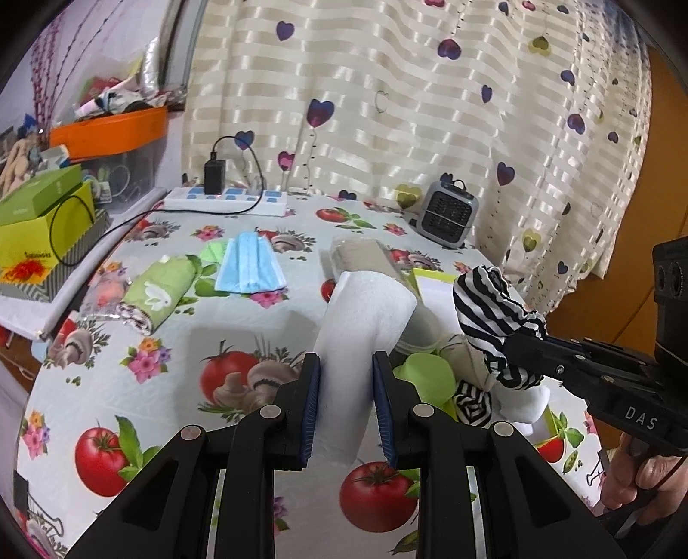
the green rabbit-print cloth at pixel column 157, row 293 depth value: 24.0 centimeters
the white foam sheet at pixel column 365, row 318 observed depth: 12.4 centimeters
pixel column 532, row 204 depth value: 54.8 centimeters
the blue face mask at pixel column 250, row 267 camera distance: 31.1 centimeters
